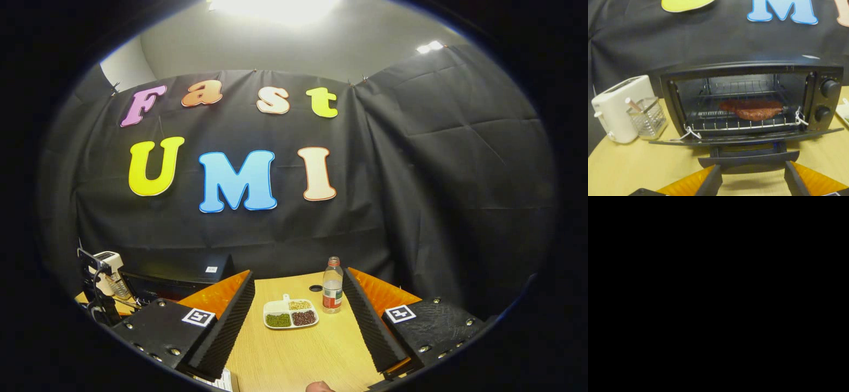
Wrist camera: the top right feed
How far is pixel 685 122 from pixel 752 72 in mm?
194

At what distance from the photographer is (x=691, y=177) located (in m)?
0.113

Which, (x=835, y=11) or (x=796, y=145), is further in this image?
(x=835, y=11)

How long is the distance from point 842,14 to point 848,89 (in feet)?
1.663

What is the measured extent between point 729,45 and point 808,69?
447mm

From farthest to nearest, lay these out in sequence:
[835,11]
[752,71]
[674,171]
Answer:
1. [835,11]
2. [674,171]
3. [752,71]

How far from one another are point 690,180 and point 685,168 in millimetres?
199

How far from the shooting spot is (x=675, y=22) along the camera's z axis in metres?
0.546

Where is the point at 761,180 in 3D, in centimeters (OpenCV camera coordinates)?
(7.2, 17.7, 21.3)

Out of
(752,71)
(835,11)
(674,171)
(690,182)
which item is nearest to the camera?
(690,182)

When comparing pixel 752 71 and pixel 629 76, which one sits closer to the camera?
pixel 752 71

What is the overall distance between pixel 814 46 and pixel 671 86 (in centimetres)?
65.5

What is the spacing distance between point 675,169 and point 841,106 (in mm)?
547

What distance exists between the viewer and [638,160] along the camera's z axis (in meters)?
0.311

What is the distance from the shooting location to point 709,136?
0.993ft

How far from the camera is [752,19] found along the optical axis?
20.72 inches

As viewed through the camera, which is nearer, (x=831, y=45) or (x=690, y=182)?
(x=690, y=182)

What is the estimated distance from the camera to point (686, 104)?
321mm

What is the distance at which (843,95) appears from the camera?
434 millimetres

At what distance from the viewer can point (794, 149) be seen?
0.875 feet

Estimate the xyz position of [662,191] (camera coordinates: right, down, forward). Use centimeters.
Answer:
(-5.2, 8.3, 8.4)

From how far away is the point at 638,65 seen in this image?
2.063ft

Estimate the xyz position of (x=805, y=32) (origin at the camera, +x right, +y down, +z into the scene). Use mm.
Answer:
(392, -369, 506)
